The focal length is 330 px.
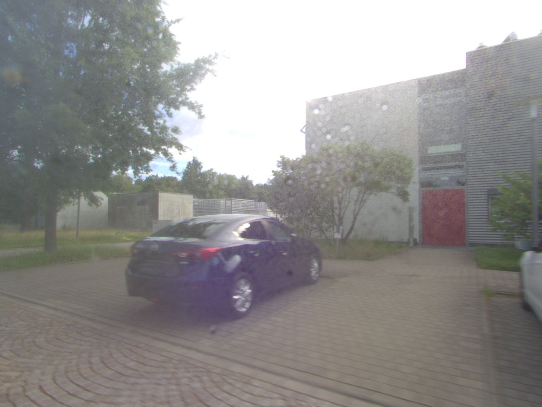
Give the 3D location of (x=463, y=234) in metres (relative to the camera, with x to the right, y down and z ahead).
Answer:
(8.70, 1.36, 15.30)

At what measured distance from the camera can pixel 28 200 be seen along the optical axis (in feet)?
82.3

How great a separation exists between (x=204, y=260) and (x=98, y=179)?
9291 mm

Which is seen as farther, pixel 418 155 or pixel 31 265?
pixel 418 155

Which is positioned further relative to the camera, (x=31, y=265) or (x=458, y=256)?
(x=458, y=256)

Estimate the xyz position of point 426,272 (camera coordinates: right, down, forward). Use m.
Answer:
(3.88, 1.65, 8.38)

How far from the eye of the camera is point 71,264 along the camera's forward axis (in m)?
9.87

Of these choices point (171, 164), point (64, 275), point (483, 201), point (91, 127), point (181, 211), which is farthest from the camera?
point (181, 211)

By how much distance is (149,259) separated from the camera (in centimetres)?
458

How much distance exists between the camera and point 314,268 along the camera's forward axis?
7004mm

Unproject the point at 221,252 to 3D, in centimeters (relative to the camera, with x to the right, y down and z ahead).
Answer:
(-67, 63, 440)

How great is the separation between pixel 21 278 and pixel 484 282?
1035cm

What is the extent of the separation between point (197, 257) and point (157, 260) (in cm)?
58

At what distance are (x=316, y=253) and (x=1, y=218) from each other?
5776cm

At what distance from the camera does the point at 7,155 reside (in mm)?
9953

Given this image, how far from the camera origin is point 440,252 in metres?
12.9

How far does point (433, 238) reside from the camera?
1589 cm

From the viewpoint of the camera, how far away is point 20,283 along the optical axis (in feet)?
23.2

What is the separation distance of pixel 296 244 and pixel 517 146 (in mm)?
13160

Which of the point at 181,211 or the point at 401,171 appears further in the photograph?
the point at 181,211

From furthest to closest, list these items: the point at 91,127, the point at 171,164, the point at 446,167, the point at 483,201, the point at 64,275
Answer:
1. the point at 446,167
2. the point at 483,201
3. the point at 171,164
4. the point at 91,127
5. the point at 64,275

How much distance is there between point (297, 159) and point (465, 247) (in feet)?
29.6

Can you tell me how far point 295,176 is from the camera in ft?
36.4
